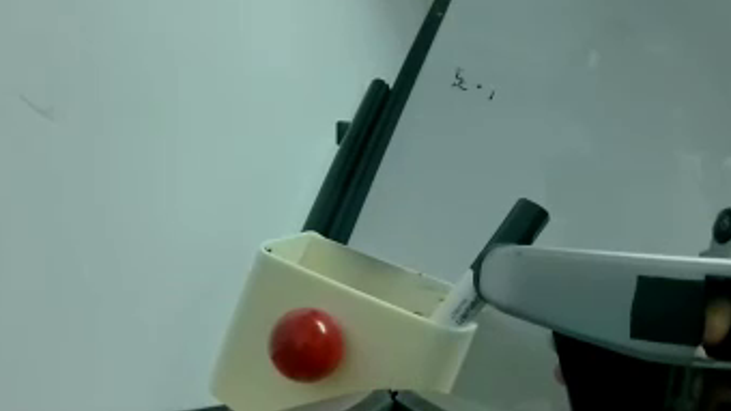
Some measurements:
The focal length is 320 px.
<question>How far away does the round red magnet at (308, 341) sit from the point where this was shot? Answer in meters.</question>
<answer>Somewhere near 0.120 m.</answer>
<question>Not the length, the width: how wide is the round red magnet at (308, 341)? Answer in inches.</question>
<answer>About 1.1 in across.</answer>
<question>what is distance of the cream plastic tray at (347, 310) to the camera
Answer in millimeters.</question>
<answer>Somewhere near 140 mm.</answer>
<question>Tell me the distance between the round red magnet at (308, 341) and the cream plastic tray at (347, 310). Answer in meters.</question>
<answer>Roughly 0.025 m.</answer>
